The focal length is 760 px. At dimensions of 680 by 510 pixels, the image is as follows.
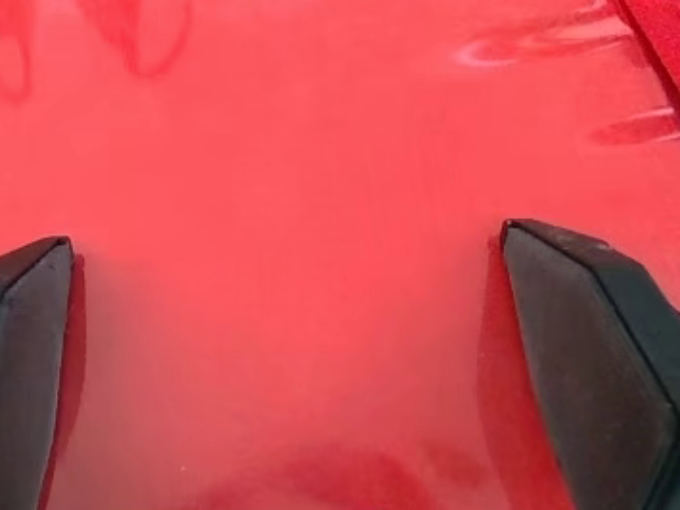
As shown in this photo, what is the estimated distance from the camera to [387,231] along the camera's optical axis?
0.13 m

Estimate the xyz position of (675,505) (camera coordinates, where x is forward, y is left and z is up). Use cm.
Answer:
(8.3, -3.4, -2.5)

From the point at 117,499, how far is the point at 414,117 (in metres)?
0.09

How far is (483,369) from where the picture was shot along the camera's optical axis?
0.406ft

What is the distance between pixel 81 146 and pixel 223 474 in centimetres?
6.5

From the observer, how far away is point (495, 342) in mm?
126

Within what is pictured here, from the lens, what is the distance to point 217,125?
14.0 centimetres

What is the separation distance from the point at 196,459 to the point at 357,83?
0.08 meters

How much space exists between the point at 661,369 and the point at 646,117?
7.5 cm

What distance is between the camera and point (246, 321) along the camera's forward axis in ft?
0.41

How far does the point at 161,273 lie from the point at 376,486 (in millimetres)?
48

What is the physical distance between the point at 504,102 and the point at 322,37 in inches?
1.47

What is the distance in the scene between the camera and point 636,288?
9.9 centimetres

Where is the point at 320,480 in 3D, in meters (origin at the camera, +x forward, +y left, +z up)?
(0.115, 0.003, -0.034)

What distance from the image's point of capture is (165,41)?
147 mm

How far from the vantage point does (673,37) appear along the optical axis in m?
0.15

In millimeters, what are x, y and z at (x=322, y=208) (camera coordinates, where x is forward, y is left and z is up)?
(135, 3, 8)

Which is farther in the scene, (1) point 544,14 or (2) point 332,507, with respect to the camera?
(1) point 544,14

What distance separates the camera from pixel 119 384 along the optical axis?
0.12 meters
